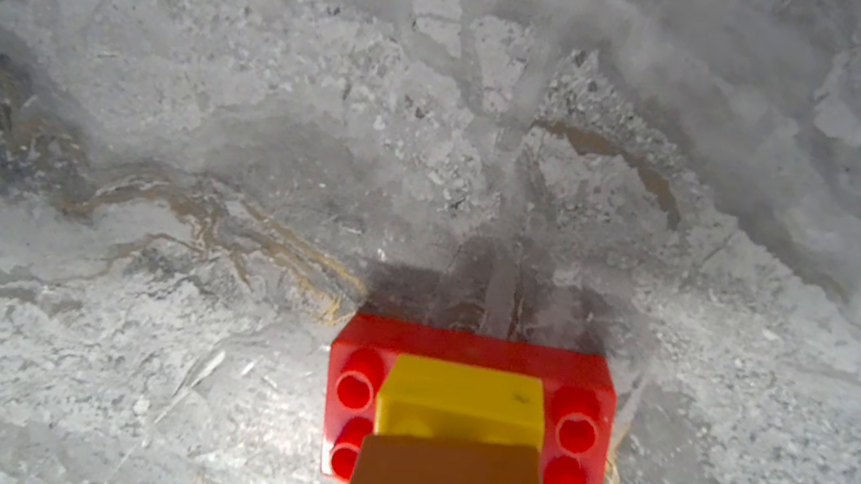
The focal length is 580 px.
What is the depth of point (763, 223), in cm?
13.3
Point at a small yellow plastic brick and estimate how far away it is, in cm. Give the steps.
Pixel: (455, 399)
Edges: (377, 393), (544, 408)
Size in the image = √((544 − 377)² + (408 − 393)²) = 168 px
Real size ≈ 3.1 cm
Depth = focal length × real size ÷ size in the image = 580 × 3.1 ÷ 168 = 10.7 cm
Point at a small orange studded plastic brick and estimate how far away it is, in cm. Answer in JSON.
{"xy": [441, 480], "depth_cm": 9.0}
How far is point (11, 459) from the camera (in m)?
0.168
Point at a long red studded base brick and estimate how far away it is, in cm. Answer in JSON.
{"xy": [469, 342], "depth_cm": 14.0}
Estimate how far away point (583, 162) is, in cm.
13.6
